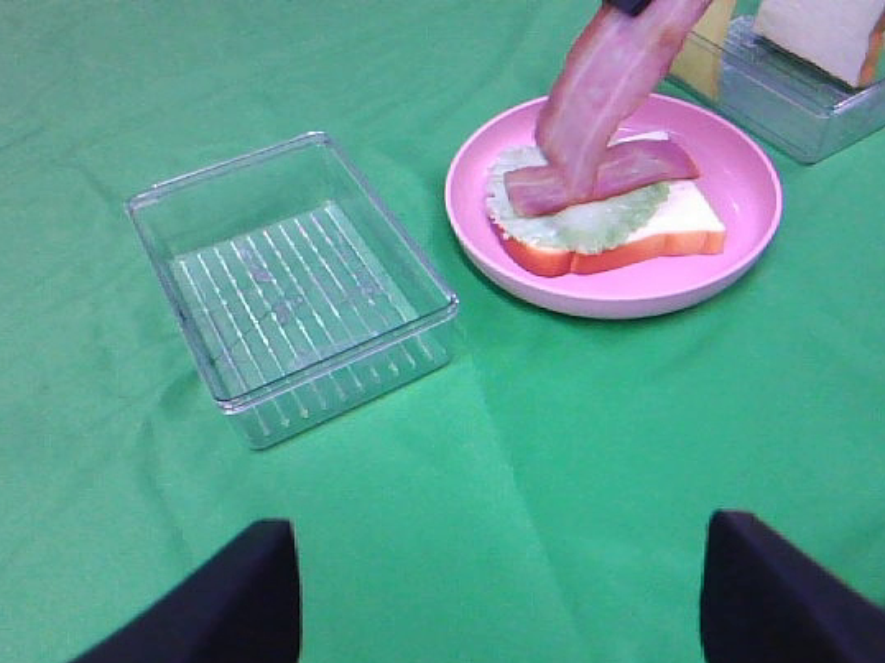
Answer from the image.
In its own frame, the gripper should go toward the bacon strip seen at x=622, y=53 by 70 mm to the right and 70 mm up.
